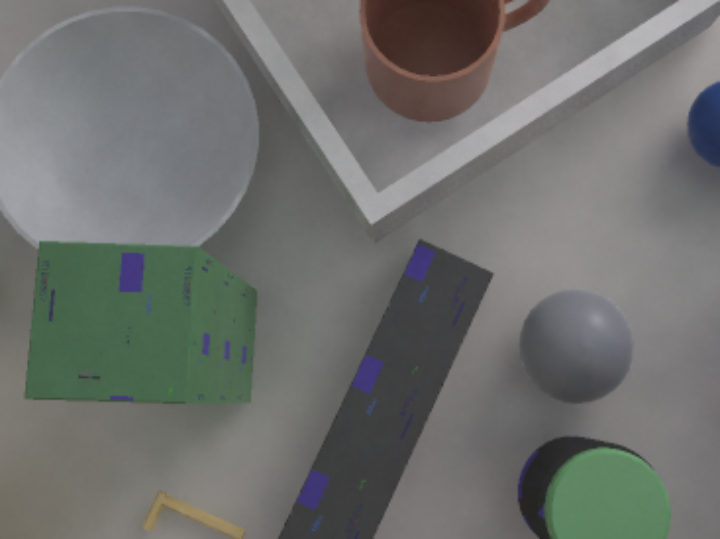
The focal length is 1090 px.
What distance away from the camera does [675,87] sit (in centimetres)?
68.4

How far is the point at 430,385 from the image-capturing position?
633 millimetres

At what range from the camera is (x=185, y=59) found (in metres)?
0.678

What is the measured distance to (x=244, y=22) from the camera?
0.622m

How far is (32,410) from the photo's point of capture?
67.6 centimetres

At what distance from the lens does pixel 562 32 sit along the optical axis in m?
0.688

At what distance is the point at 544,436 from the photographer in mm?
662

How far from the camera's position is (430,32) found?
68.8cm
